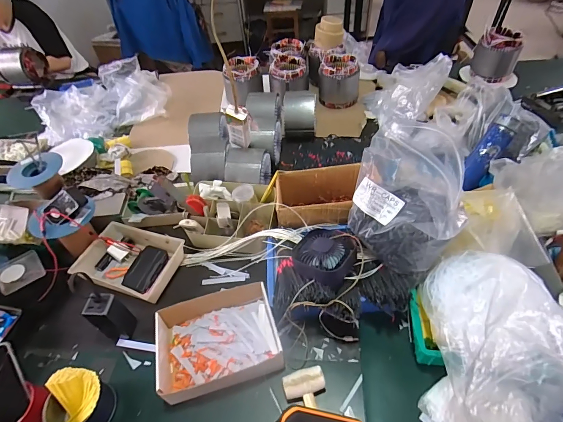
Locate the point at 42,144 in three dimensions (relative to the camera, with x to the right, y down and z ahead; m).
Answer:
(-0.881, -0.247, 1.210)

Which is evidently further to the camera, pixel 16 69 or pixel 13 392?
pixel 16 69

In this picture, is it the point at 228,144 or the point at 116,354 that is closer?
the point at 116,354

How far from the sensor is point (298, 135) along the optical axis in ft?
4.121

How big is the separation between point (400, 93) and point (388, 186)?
0.611m

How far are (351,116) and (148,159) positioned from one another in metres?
0.798

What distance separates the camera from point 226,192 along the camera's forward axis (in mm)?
905

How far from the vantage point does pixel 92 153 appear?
115.3cm

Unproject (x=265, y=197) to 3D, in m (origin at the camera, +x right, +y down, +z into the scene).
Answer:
(-0.044, -0.038, 0.907)

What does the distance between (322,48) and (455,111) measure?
57.5 centimetres

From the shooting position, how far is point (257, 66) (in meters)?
1.301

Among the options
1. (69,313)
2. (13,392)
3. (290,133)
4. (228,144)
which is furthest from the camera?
(290,133)

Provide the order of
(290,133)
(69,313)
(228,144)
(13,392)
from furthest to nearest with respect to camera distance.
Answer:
(290,133)
(228,144)
(69,313)
(13,392)

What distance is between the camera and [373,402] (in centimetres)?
62.9

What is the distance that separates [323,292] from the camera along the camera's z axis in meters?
0.648

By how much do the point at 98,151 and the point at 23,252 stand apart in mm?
448

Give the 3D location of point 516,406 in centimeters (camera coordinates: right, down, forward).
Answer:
(38.3, 31.9, 53.4)

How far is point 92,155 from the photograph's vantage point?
1157mm

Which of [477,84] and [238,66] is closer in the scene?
[477,84]

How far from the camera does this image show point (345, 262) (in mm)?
663

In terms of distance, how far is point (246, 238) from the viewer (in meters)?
0.852

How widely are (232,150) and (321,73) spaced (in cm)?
55.3

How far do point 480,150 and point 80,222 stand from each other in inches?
42.05
